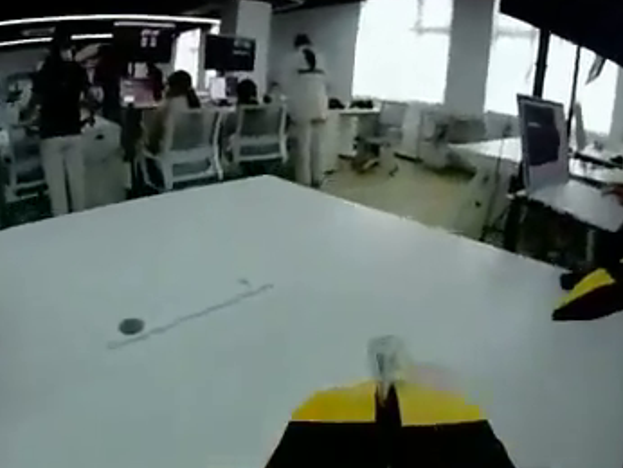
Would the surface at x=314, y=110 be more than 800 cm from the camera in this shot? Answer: no
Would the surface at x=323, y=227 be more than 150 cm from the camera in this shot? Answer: no
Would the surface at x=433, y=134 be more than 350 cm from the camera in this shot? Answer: yes
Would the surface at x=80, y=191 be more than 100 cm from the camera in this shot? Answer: yes
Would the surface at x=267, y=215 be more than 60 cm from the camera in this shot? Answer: yes
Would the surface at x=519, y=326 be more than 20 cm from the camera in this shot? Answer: yes
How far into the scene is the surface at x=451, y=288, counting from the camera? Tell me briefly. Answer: Relative to the camera, the surface at x=451, y=288 sits at a depth of 62.4 cm.
